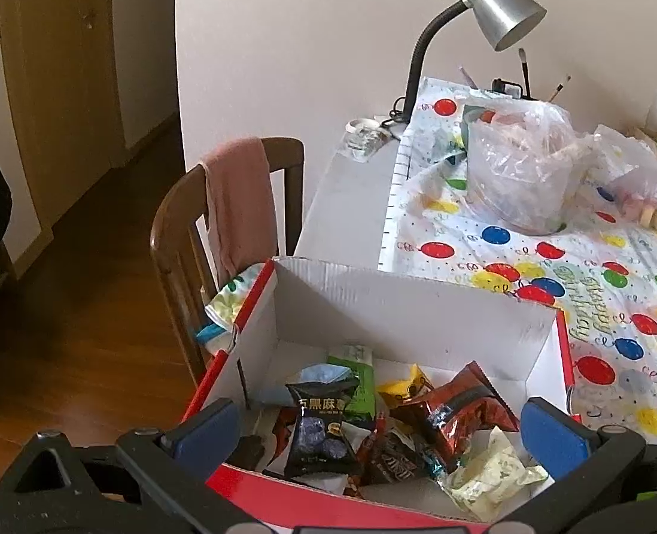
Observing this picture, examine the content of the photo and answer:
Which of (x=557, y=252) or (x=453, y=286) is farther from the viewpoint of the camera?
(x=557, y=252)

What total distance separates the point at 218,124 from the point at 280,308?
844 mm

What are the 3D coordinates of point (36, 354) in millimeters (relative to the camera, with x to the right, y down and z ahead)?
(-1035, 281, 1310)

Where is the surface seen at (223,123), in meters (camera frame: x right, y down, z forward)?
(-0.280, -0.376, 1.113)

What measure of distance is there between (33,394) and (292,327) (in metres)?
1.238

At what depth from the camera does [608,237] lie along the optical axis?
64.0cm

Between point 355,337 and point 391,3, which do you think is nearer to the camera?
point 355,337

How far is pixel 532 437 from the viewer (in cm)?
11.2

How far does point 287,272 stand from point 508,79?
84.6 cm

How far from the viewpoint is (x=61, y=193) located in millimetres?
1913

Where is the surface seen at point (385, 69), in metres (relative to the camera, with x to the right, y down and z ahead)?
(0.122, -0.466, 0.979)

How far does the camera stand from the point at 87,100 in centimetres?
197.1

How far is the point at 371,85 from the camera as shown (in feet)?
3.300

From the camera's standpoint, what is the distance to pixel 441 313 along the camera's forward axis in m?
0.389

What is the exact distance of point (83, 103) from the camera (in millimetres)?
1946

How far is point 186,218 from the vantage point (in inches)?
26.37

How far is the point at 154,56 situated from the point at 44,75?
3.277ft

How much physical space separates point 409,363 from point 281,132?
0.831 m

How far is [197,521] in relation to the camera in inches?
2.43

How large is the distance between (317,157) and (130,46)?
1.842 m

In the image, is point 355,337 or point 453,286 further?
point 355,337

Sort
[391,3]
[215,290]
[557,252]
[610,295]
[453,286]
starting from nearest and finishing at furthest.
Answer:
1. [453,286]
2. [610,295]
3. [557,252]
4. [215,290]
5. [391,3]

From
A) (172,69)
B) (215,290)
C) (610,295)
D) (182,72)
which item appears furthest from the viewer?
(172,69)
